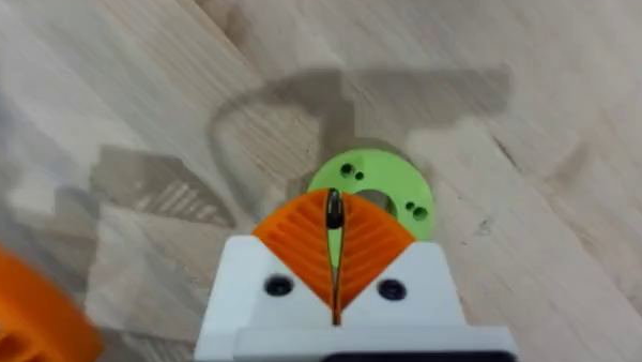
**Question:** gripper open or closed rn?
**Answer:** Nearly closed

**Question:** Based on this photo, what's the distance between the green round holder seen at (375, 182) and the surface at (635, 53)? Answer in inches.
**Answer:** ~7.6 inches

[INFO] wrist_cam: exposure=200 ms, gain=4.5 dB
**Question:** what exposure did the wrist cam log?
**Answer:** 200 ms

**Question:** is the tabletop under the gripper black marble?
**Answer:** No, it's a pale surface with a wood grain look.

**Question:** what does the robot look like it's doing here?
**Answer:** It seems to be handling or positioning a flat green disc with holes on the table.

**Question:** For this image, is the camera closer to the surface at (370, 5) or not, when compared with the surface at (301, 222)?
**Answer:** No

